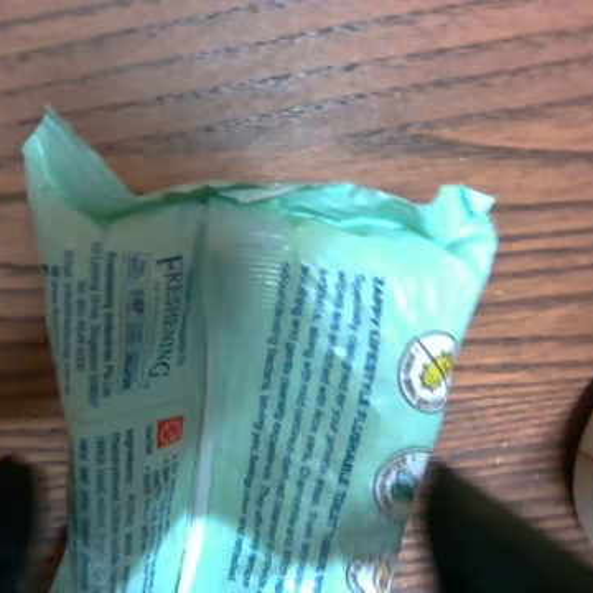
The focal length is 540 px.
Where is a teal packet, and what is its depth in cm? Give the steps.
Position in the image: (261, 305)
Opposite edges: (53, 352), (457, 352)
Size in pixels = 457 - 53 = 404 px
Real size ~ 6.5 cm
Distance = focal length * real size / size in pixels = 540 * 6.5 / 404 = 8.7 cm
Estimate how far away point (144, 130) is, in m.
0.107
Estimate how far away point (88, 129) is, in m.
0.106
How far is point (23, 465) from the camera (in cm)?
9.3
